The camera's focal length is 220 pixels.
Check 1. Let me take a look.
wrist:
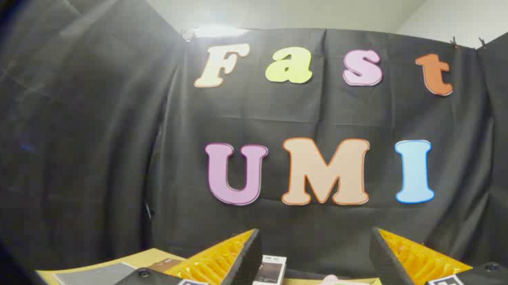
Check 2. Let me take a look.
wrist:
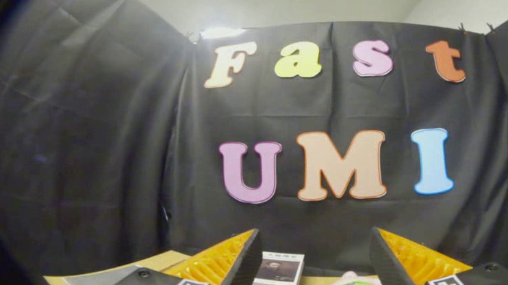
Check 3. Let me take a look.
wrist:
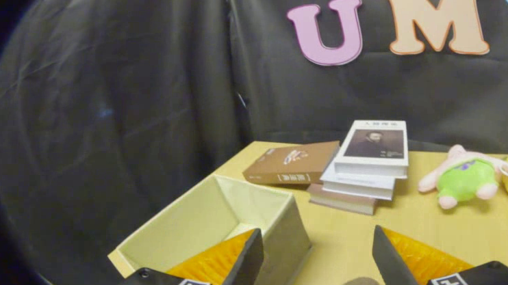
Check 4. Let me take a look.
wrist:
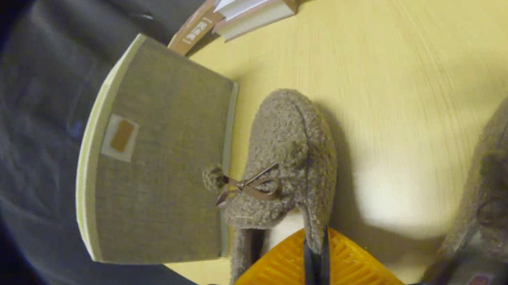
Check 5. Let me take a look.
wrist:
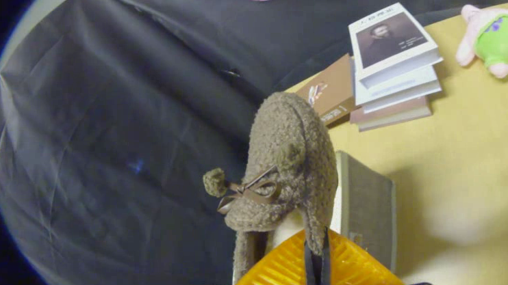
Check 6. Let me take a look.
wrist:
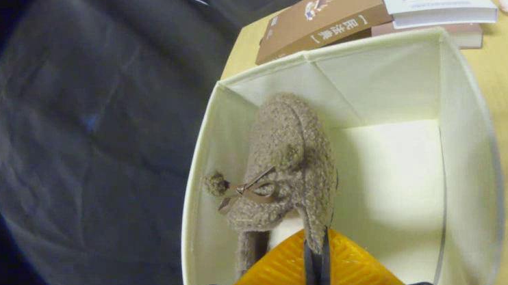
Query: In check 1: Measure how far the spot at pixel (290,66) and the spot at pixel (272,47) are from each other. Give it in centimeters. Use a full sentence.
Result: The distance of the spot at pixel (290,66) from the spot at pixel (272,47) is about 22.4 cm.
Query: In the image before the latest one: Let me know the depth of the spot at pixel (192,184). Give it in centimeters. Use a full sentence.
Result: The spot at pixel (192,184) is at a depth of 77.2 cm.
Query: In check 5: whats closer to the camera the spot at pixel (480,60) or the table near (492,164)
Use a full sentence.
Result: In the depth comparison of the spot at pixel (480,60) and the table near (492,164), the closer one is the table near (492,164).
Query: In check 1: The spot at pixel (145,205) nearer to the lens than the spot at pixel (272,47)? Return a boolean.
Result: true
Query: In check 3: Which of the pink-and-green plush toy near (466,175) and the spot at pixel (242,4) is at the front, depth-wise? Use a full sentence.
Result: The nearer to the camera, of the pink-and-green plush toy near (466,175) and the spot at pixel (242,4), is the pink-and-green plush toy near (466,175).
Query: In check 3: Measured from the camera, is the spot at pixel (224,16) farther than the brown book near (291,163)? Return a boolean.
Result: true
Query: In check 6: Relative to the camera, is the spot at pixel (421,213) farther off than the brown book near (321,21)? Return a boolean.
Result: false
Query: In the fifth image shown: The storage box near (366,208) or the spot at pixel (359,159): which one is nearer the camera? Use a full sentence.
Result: In the comparison between the storage box near (366,208) and the spot at pixel (359,159), the closer to the camera is the storage box near (366,208).
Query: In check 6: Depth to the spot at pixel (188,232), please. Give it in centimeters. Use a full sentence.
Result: Relative to the camera, the spot at pixel (188,232) sits at a depth of 16.8 cm.
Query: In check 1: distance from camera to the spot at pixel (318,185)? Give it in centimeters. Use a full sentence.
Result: Seen from the camera, the spot at pixel (318,185) lies at a depth of 90.2 cm.
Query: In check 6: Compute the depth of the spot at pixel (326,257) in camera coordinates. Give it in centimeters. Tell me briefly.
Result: The depth of the spot at pixel (326,257) is 9.7 cm.
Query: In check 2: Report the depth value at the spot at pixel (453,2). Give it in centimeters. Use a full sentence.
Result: Along the camera's viewing axis, the spot at pixel (453,2) is 89.3 cm out.
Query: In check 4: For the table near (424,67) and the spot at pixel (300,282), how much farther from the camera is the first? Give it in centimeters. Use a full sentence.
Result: How much farther the table near (424,67) is than the spot at pixel (300,282) from the camera: 8.1 cm.
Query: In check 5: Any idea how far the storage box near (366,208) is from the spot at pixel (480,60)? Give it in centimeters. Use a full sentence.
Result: The actual distance between the storage box near (366,208) and the spot at pixel (480,60) is close to 41.7 cm.
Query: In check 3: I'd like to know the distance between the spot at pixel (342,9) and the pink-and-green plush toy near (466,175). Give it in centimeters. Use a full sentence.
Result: In the real scene, the spot at pixel (342,9) and the pink-and-green plush toy near (466,175) are separated by 77.6 cm, point to point.
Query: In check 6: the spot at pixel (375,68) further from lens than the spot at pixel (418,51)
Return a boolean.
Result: true
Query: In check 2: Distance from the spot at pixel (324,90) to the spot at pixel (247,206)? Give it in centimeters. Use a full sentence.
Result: A straight line from the spot at pixel (247,206) to the spot at pixel (324,90) would be 72.6 cm long.
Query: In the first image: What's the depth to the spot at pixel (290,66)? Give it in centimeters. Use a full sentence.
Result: Seen from the camera, the spot at pixel (290,66) lies at a depth of 114.7 cm.
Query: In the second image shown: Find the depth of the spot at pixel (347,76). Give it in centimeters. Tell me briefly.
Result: The depth of the spot at pixel (347,76) is 98.4 cm.
